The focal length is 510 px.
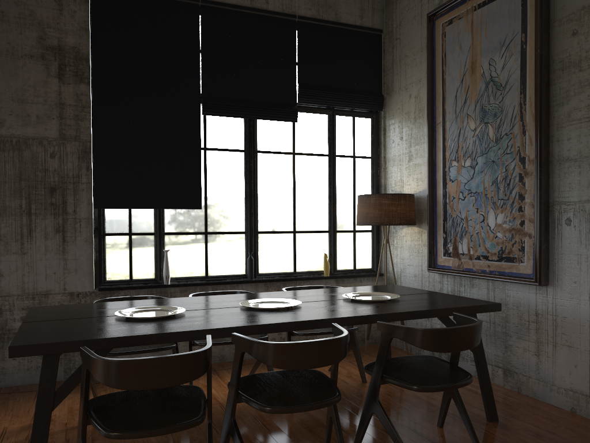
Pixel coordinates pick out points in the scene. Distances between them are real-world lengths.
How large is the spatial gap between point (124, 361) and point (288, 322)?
1.27 m

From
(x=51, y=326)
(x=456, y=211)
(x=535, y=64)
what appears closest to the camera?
(x=51, y=326)

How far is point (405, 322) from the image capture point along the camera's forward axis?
682cm

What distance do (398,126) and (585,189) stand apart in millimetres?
2935

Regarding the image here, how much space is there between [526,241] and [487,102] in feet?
5.02

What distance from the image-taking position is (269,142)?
261 inches

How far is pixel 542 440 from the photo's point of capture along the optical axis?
3.96 m

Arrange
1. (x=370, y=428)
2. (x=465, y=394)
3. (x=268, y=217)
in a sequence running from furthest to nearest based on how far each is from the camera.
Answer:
(x=268, y=217)
(x=465, y=394)
(x=370, y=428)

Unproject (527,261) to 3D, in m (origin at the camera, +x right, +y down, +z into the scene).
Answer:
(2.23, 0.22, 4.89)

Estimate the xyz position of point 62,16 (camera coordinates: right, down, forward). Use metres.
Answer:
(-2.52, -2.40, 5.54)

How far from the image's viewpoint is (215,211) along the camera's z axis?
6354mm

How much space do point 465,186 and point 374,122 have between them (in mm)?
2035

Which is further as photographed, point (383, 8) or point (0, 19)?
point (383, 8)

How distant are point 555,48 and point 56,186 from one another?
17.0 feet

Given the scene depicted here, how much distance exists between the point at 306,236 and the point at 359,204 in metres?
0.90

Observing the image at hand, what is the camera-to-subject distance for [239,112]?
6.33m

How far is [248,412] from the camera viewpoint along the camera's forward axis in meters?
4.61

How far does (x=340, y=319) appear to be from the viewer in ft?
12.3

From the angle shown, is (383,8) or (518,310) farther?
(383,8)

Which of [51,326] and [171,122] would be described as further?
[171,122]

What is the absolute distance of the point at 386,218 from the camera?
20.1ft

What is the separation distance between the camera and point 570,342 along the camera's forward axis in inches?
179

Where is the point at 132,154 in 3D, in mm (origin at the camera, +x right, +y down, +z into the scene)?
(-1871, -954, 5870)
